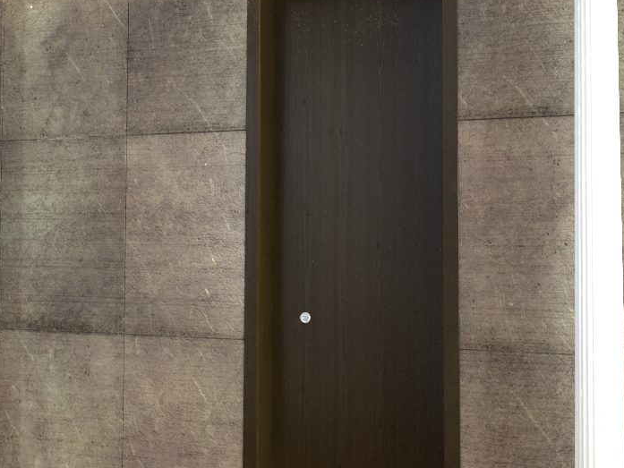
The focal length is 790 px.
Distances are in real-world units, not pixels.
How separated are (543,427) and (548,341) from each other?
0.36 m

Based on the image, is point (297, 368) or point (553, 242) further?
point (297, 368)

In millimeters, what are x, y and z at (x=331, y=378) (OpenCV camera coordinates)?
(94, 702, 3905)

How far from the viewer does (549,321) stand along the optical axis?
343 centimetres

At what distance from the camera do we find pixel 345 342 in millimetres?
3891

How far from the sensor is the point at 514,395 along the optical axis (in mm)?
3460

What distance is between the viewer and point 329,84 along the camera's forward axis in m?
3.94

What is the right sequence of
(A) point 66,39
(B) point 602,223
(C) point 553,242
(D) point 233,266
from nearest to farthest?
1. (B) point 602,223
2. (C) point 553,242
3. (D) point 233,266
4. (A) point 66,39

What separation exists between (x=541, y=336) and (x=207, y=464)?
1.66 meters

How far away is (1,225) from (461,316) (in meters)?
2.42

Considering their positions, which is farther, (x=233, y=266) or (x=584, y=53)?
(x=233, y=266)

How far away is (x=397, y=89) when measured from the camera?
12.6 ft

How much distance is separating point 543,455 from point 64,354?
92.0 inches

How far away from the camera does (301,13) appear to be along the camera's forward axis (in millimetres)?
3985

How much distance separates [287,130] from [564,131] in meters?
1.31

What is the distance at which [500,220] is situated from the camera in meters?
3.49

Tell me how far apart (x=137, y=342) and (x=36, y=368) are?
61 centimetres

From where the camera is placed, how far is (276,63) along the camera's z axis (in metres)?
4.01

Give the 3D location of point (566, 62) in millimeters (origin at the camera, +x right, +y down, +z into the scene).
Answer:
(1073, -729, 3433)

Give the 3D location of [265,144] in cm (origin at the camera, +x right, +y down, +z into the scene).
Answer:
(-23, -44, 387)

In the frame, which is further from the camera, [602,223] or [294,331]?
[294,331]

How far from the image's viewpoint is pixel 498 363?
11.4 feet

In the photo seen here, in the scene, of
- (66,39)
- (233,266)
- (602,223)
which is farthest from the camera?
(66,39)
